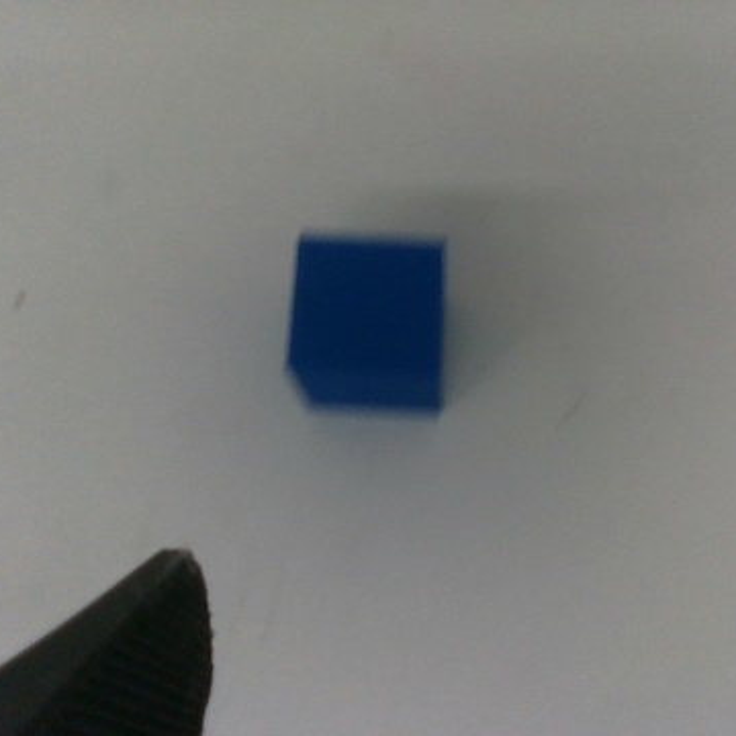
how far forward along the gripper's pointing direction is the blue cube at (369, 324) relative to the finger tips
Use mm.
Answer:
~183 mm
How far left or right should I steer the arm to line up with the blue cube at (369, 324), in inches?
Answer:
left 1.2 in
